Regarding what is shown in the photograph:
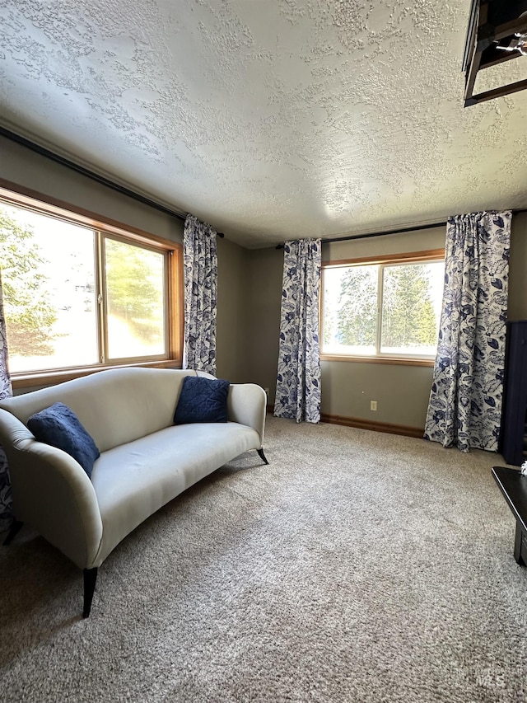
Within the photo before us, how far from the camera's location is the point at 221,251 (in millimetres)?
3652

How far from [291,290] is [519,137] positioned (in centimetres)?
240

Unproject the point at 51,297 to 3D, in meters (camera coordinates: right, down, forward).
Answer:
(-1.57, -0.40, 2.14)

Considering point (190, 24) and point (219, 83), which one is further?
point (219, 83)

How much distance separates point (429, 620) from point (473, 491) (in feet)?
4.33

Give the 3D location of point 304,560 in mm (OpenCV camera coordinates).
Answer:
(213, 1088, 1504)

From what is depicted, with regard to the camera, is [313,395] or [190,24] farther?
[313,395]

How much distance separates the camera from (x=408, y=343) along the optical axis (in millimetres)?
3355

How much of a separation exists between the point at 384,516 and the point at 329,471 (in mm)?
625

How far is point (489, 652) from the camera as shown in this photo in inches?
42.1

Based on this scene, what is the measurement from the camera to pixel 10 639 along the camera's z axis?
1.09m

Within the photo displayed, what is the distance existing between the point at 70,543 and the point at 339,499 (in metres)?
1.61

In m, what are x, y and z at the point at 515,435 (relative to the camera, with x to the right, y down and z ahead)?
(2.25, 0.75, 2.57)

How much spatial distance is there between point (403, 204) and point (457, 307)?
1.16 m

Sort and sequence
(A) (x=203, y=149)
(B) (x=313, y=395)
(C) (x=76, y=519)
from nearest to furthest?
(C) (x=76, y=519), (A) (x=203, y=149), (B) (x=313, y=395)

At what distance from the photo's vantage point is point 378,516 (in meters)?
1.87

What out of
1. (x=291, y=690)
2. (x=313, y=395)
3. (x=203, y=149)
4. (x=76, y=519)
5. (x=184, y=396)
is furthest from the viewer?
(x=313, y=395)

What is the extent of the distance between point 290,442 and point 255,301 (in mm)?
2092

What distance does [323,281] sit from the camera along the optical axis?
382 centimetres

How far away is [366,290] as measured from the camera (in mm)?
3564

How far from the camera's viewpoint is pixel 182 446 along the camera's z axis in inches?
77.0

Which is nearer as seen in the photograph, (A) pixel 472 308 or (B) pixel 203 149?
(B) pixel 203 149

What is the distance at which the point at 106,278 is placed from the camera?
248cm
